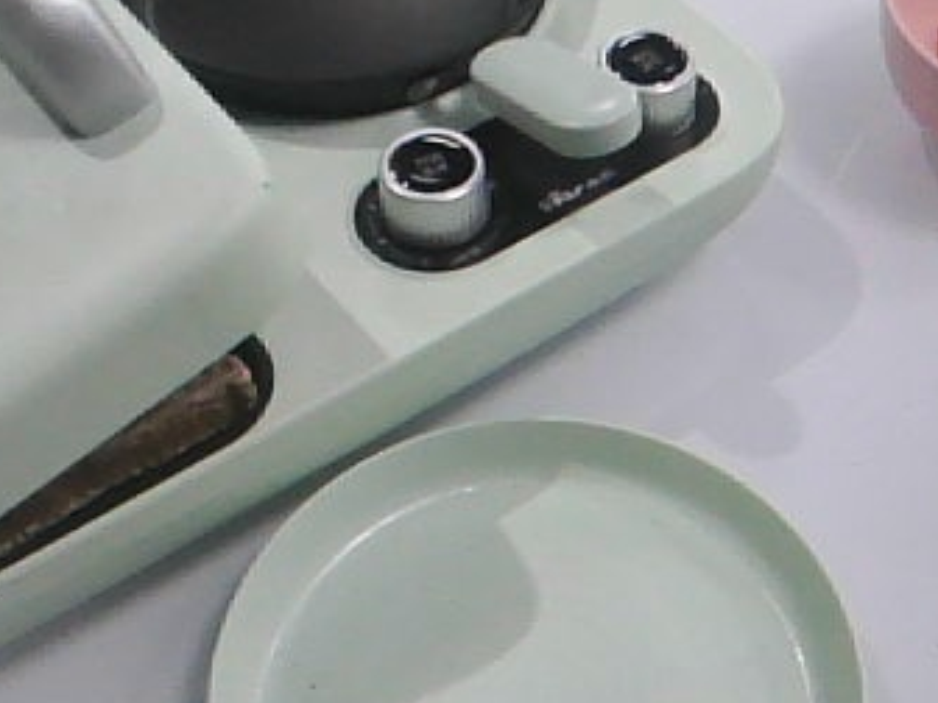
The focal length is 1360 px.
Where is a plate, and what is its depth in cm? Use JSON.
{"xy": [551, 592], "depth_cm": 41.7}
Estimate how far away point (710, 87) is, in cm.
46.0
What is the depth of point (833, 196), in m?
0.52
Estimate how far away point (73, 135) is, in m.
0.34
